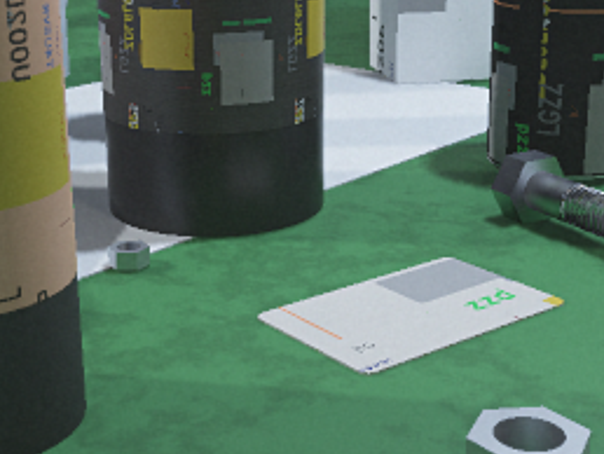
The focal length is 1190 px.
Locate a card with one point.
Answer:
(408, 314)

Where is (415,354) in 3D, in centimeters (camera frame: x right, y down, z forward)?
(3.3, 3.7, 34.8)

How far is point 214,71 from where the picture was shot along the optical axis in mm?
425

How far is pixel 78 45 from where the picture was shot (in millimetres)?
834

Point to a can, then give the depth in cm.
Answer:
(572,24), 48.4 cm

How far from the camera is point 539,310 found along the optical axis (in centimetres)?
37.9

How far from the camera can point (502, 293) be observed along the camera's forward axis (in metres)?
0.39

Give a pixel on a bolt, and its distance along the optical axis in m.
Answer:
[548,195], 0.445 m

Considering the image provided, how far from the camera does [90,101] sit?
663 millimetres

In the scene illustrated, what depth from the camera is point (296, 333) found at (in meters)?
0.36

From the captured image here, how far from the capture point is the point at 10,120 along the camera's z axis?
26.7 cm

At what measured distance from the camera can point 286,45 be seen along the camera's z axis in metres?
0.43
